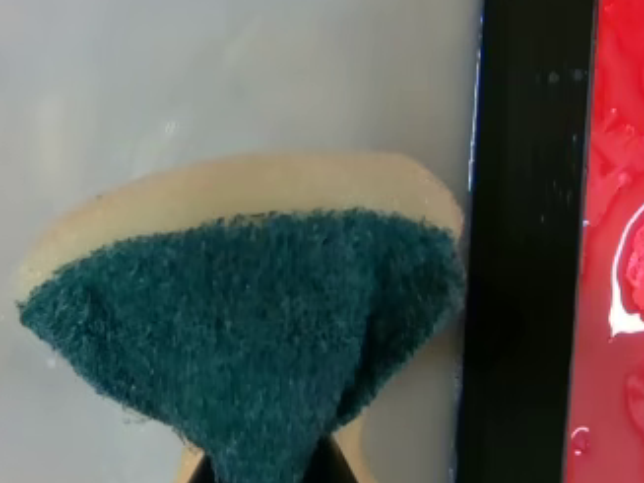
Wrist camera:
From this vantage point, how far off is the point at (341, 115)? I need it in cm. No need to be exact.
about 17 cm
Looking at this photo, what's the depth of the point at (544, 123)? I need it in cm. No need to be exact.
about 15 cm
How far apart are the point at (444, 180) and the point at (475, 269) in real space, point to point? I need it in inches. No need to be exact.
about 1 in
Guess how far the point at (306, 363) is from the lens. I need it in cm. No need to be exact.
about 7 cm
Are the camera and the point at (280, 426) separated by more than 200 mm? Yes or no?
no
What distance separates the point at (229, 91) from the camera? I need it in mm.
about 160 mm
